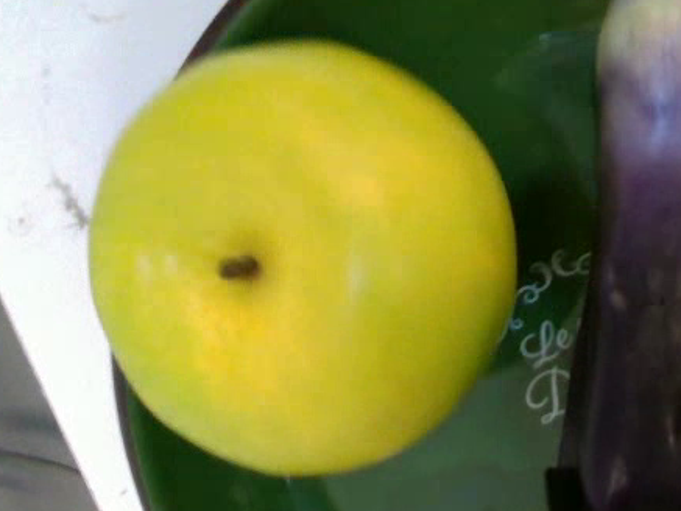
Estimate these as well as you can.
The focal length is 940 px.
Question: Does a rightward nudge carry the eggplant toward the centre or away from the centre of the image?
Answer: away from the centre

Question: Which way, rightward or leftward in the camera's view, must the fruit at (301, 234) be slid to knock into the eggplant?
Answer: rightward

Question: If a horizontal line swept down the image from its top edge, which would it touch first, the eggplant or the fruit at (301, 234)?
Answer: the fruit

